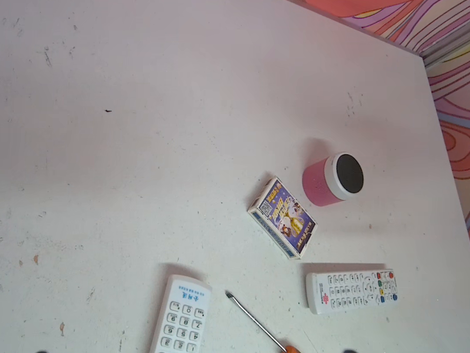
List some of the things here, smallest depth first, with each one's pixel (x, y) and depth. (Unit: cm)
white remote control: [326, 293], 38.0 cm
pink jar: [329, 180], 39.3 cm

